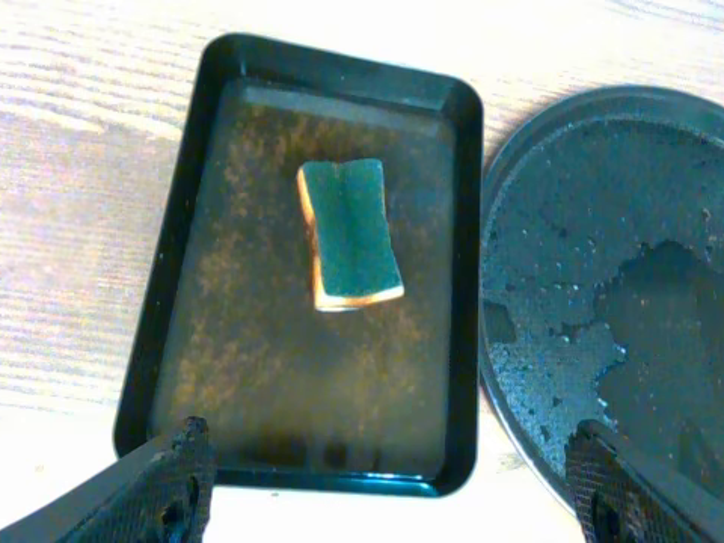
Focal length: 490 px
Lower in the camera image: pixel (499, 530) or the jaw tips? pixel (499, 530)
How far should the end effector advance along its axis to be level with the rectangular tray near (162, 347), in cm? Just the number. 16.3
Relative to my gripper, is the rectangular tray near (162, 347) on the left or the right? left
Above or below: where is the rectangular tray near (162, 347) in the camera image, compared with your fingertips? above
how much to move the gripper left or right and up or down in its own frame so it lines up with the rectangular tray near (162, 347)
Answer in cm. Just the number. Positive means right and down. (-13.2, 9.1)
